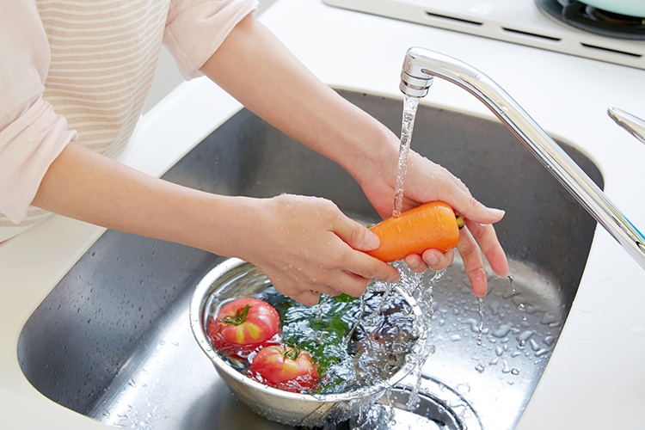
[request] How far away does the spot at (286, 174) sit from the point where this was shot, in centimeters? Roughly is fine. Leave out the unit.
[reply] 116
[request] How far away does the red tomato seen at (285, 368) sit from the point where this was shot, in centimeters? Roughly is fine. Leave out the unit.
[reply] 87
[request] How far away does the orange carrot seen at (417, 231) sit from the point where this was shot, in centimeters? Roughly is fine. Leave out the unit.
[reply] 89
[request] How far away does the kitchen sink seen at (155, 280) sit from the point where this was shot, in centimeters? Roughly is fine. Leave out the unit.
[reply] 100
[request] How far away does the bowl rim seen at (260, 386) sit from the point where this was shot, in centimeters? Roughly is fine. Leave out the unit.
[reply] 83
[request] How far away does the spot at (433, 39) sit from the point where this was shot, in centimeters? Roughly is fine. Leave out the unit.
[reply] 121
